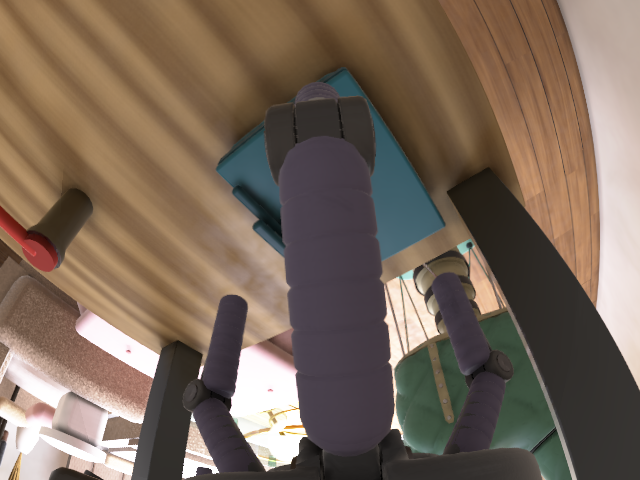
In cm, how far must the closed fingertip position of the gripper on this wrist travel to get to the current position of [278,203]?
13.2

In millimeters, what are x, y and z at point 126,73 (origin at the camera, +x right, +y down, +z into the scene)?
(-157, -135, 213)

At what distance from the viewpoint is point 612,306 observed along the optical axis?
5.189ft

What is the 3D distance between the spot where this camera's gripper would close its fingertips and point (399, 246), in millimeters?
168

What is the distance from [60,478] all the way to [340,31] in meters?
0.263

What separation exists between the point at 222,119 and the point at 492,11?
1.069 metres

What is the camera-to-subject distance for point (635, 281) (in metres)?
1.158

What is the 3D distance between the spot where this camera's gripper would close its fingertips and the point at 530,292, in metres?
0.146

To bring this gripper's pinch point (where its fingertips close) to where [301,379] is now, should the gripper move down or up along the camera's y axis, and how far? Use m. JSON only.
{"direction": "down", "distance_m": 0.017}

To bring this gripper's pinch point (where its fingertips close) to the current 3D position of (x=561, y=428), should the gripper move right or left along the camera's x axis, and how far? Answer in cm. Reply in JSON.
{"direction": "right", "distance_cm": 12.2}

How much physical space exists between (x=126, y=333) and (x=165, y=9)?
0.445 m

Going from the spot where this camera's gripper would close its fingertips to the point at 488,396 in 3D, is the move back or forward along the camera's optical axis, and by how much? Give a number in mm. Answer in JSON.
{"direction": "back", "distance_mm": 39}

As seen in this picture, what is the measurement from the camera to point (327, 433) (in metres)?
0.038

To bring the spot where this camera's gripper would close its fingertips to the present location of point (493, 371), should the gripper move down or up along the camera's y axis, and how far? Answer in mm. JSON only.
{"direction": "down", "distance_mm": 47}

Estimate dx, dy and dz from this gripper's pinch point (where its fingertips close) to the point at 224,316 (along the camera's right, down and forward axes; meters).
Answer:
(-0.047, 0.032, 0.005)

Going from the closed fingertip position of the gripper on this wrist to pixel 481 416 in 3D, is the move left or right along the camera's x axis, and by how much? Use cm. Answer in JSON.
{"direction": "right", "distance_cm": 4.6}

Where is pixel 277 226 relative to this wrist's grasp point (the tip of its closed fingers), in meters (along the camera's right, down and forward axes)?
(-0.039, -0.012, 0.129)

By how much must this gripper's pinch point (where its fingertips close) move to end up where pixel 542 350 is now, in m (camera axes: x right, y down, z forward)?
(0.125, 0.063, 0.024)

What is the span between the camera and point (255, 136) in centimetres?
22.0

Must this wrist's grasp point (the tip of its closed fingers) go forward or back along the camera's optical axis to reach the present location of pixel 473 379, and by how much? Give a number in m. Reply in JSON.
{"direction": "back", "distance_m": 0.021}
